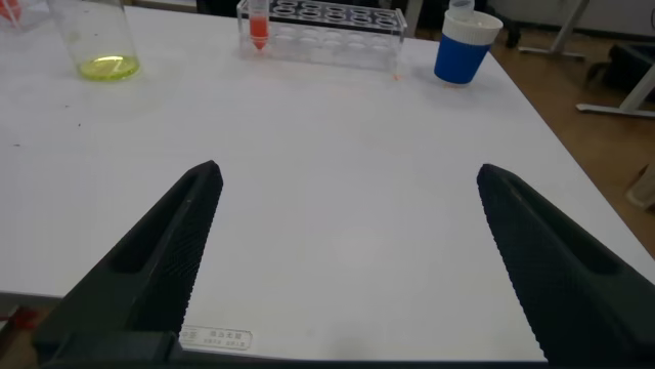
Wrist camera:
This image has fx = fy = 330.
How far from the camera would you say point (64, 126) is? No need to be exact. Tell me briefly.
The distance between the lens and point (64, 126) is 35 centimeters.
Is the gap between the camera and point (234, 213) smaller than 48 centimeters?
Yes.
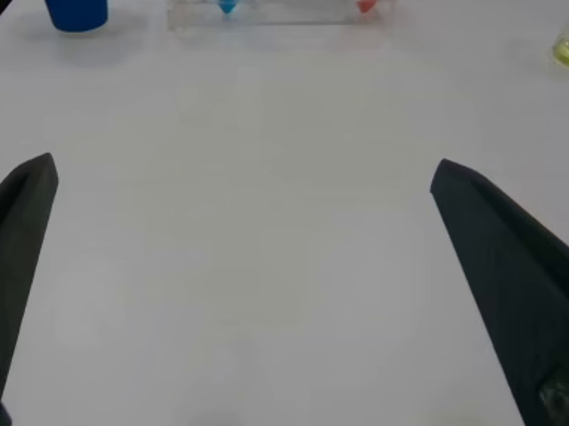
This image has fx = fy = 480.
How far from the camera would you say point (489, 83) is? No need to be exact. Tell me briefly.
The distance between the lens and point (489, 83) is 45 centimeters.
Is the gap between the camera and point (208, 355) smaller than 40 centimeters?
Yes.
